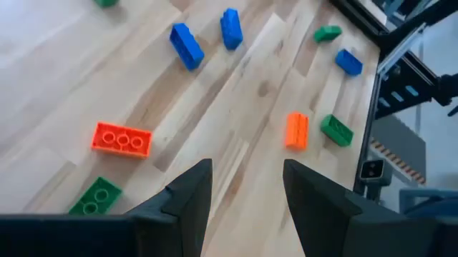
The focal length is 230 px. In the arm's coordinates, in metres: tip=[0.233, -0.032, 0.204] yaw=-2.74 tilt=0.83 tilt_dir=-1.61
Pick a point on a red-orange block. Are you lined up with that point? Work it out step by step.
Red-orange block: pixel (118, 139)
Where the gripper would land if lowered vertically: (166, 204)
Gap right in the picture ≈ -0.068 m
Gap up in the picture ≈ 0.070 m
Picture right, in the arm's axes = (cos(yaw), sin(yaw)) = (cos(-2.74), sin(-2.74)) = (-0.920, -0.391)
Picture up, in the arm's axes = (-sin(yaw), cos(yaw)) = (0.391, -0.920)
Move = gap right × picture right + gap up × picture up = -0.068 × (-0.920, -0.391) + 0.070 × (0.391, -0.920) = (0.090, -0.038) m
New position = tip + move = (0.233, -0.032) + (0.090, -0.038) = (0.323, -0.070) m
Distance to move = √(0.090² + (-0.038)²) = 0.098 m
Lined up (within 0.02 m)? 0.098 ≥ 0.02, so no
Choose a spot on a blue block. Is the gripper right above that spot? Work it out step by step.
Blue block: pixel (191, 54)
Where the gripper would land if lowered vertically: (166, 204)
Gap right in the picture ≈ 0.010 m
Gap up in the picture ≈ 0.214 m
Picture right, in the arm's axes = (cos(yaw), sin(yaw)) = (cos(-2.74), sin(-2.74)) = (-0.920, -0.391)
Picture up, in the arm's axes = (-sin(yaw), cos(yaw)) = (0.391, -0.920)
Move = gap right × picture right + gap up × picture up = 0.010 × (-0.920, -0.391) + 0.214 × (0.391, -0.920) = (0.074, -0.201) m
New position = tip + move = (0.233, -0.032) + (0.074, -0.201) = (0.307, -0.233) m
Distance to move = √(0.074² + (-0.201)²) = 0.214 m
Lined up (within 0.02 m)? 0.214 ≥ 0.02, so no
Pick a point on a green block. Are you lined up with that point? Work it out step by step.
Green block: pixel (336, 130)
Where the gripper would land if lowered vertically: (166, 204)
Gap right in the picture ≈ 0.306 m
Gap up in the picture ≈ 0.142 m
Picture right, in the arm's axes = (cos(yaw), sin(yaw)) = (cos(-2.74), sin(-2.74)) = (-0.920, -0.391)
Picture up, in the arm's axes = (-sin(yaw), cos(yaw)) = (0.391, -0.920)
Move = gap right × picture right + gap up × picture up = 0.306 × (-0.920, -0.391) + 0.142 × (0.391, -0.920) = (-0.226, -0.250) m
New position = tip + move = (0.233, -0.032) + (-0.226, -0.250) = (0.007, -0.282) m
Distance to move = √((-0.226)² + (-0.250)²) = 0.337 m
Lined up (within 0.02 m)? 0.337 ≥ 0.02, so no
